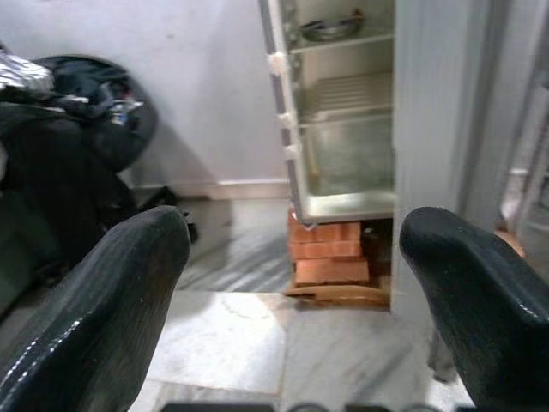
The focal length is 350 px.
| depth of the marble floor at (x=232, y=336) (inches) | 37.6 |
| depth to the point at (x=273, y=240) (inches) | 48.5 |
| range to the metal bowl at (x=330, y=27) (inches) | 31.9 |
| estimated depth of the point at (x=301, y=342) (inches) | 35.7 |
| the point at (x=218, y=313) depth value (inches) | 40.1 |
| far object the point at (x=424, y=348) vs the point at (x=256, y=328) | point at (x=256, y=328) |
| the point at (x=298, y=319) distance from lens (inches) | 37.8 |
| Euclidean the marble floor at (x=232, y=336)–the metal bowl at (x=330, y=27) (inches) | 32.2 |
